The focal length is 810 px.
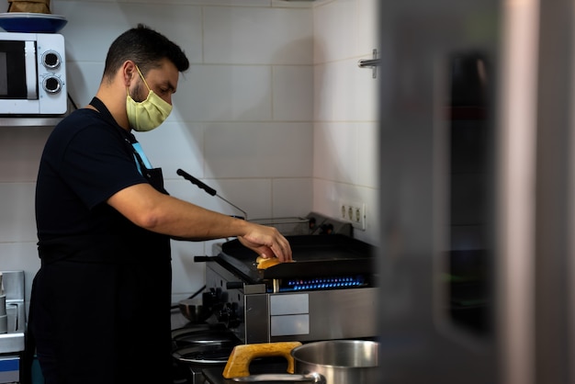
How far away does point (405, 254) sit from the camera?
0.50 metres

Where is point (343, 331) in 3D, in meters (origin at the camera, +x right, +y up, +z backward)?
(0.15, -0.36, -2.11)

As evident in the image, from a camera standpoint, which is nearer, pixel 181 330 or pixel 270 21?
pixel 181 330

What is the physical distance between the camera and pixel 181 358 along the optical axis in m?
2.09

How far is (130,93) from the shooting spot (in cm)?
205

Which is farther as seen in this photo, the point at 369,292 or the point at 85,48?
the point at 85,48

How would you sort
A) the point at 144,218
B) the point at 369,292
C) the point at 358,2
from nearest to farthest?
1. the point at 144,218
2. the point at 369,292
3. the point at 358,2

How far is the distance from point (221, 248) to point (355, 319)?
0.58 m

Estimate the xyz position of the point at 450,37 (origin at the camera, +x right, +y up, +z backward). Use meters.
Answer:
(0.09, 0.08, -0.44)

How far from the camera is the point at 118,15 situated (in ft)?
9.19

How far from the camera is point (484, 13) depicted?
0.41 m

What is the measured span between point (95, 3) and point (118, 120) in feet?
2.93

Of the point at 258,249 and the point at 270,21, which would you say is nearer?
the point at 258,249

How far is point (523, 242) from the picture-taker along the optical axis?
0.39 meters

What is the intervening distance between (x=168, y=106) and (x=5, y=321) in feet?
2.67

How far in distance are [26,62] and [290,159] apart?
39.7 inches

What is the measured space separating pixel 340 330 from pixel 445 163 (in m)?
1.69

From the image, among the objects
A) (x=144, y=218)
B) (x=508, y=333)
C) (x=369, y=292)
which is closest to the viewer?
(x=508, y=333)

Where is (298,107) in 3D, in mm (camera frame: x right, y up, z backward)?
(42, 312, -2990)

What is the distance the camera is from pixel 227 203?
293 centimetres

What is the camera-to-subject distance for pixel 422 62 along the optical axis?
477 millimetres

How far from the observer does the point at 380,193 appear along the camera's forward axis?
53 cm

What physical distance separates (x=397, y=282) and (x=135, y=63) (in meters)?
1.64
